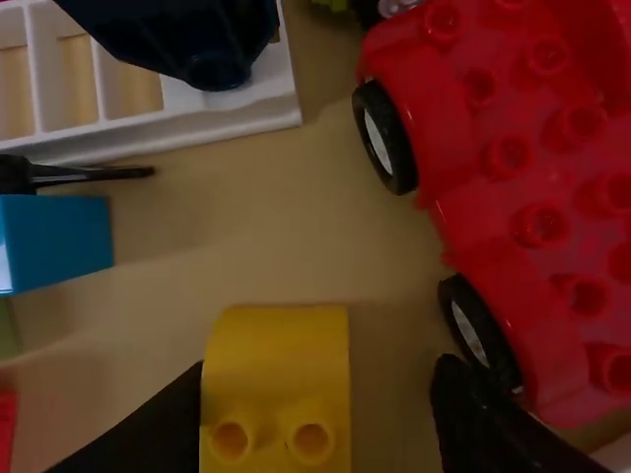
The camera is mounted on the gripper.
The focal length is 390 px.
Tell me the gap between the fingertips and the blue block at (59, 241). Report lengths in cm. Tell me briefly.
Answer: Distance is 6.9 cm.
Determine the left-right offset of the yellow block at (278, 395) from the fingertips. Report lengths in cm. Tell me briefly.
Answer: Around 1.0 cm to the left.
